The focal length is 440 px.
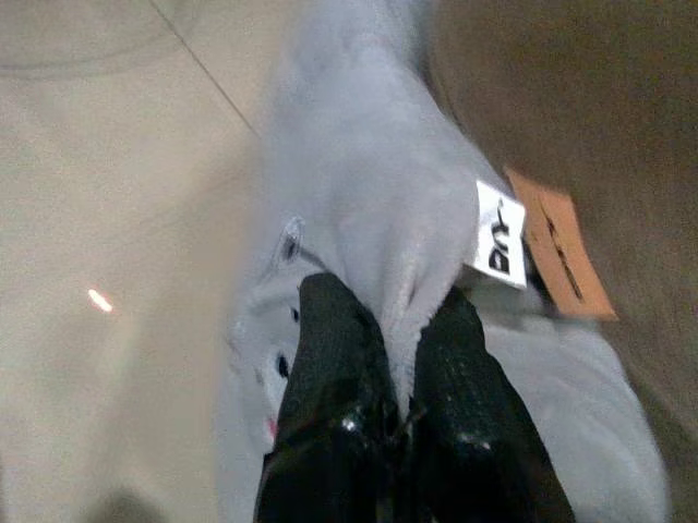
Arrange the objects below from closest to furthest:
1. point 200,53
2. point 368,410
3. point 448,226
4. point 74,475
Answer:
point 368,410, point 448,226, point 74,475, point 200,53

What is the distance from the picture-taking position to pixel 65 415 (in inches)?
21.31

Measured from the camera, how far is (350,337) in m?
0.068

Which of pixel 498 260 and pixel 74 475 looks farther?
pixel 74 475

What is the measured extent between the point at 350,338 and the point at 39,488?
607 mm

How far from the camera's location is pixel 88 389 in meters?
0.557

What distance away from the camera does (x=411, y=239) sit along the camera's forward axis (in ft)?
0.261

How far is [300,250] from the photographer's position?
0.126 m

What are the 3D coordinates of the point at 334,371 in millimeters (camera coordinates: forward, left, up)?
(63, 2, -16)

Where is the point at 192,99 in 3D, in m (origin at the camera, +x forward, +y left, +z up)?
(0.854, 0.308, 0.310)

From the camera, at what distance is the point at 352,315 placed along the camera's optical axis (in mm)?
73

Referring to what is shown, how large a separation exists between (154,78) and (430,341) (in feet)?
3.318

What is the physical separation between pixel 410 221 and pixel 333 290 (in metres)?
0.020

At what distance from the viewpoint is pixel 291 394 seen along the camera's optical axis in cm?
6.4

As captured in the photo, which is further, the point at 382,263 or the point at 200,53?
the point at 200,53

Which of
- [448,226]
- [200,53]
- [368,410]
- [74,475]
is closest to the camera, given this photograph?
[368,410]

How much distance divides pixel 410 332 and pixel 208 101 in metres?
0.884

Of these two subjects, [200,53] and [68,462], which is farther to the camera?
[200,53]

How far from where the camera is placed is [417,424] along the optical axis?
2.39 inches

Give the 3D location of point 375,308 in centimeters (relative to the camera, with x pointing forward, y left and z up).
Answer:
(7.4, -0.4, -0.8)

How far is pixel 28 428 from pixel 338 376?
25.31 inches

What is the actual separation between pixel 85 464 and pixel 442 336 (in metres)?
0.589

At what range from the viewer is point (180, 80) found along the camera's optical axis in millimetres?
893
